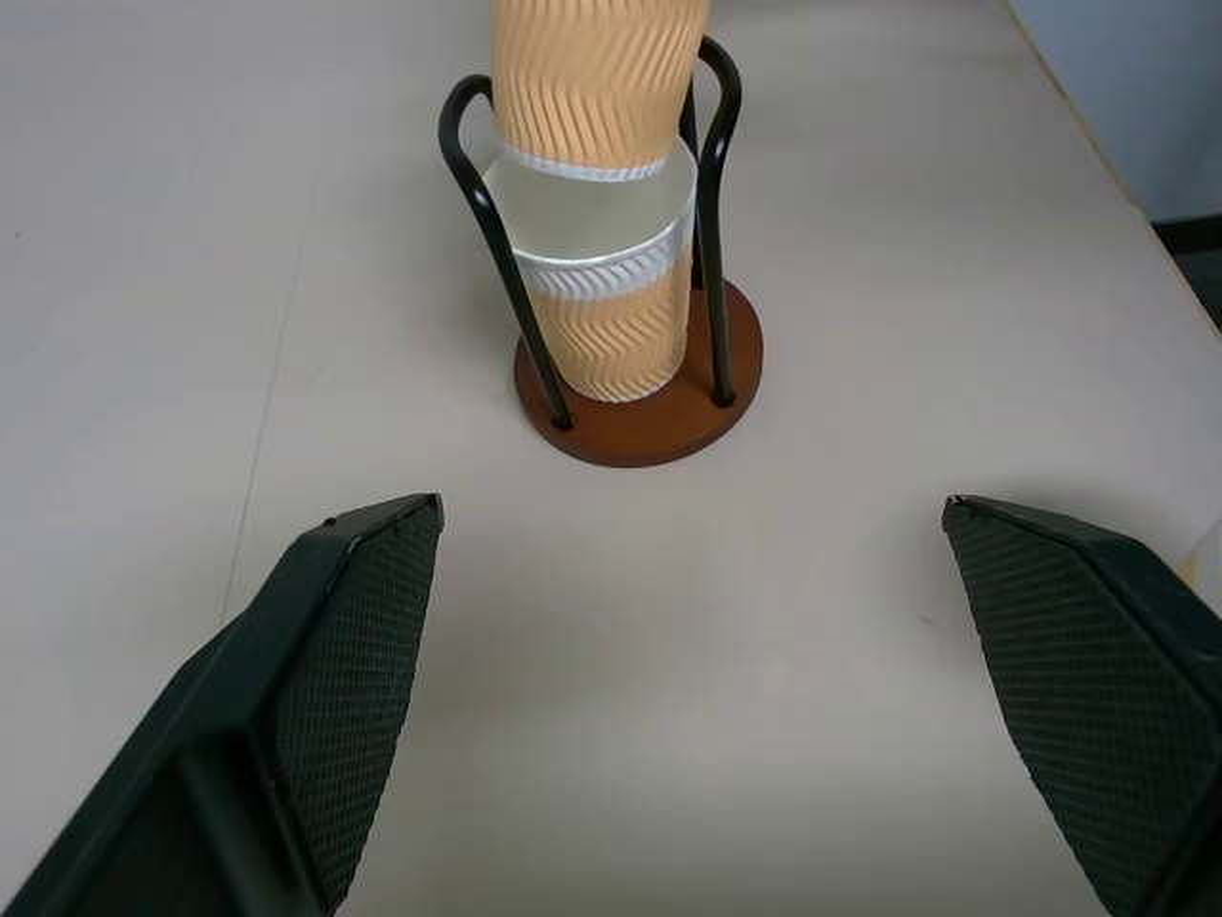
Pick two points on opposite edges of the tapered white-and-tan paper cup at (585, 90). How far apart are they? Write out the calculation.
Physical size: about 4.9 cm
Edges: (495, 90), (684, 90)
Size in pixels = 684 - 495 = 189 px
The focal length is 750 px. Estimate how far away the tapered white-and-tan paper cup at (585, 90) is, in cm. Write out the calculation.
Distance from the camera = focal length * physical size / size in pixels = 750 * 4.9 / 189 = 19.4 cm
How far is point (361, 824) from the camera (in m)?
0.075
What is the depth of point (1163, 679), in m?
0.063
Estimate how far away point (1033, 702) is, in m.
0.083
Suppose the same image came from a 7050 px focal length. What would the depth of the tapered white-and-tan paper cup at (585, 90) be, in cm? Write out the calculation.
Distance from the camera = focal length * physical size / size in pixels = 7050 * 4.9 / 189 = 182.8 cm
